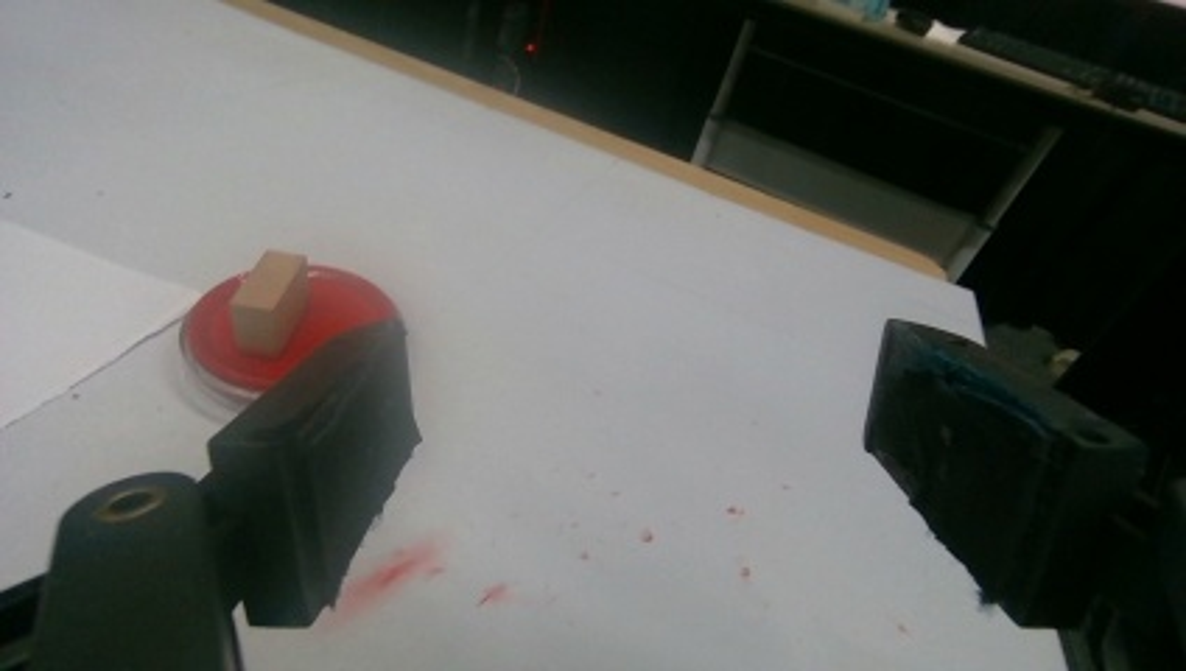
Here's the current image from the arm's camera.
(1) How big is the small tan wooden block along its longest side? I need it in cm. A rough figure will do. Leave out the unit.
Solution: 4
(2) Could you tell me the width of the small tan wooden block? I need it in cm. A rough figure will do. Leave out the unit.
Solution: 2
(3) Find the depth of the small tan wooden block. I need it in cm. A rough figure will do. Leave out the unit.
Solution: 21
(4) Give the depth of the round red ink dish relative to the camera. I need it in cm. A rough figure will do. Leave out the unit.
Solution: 25
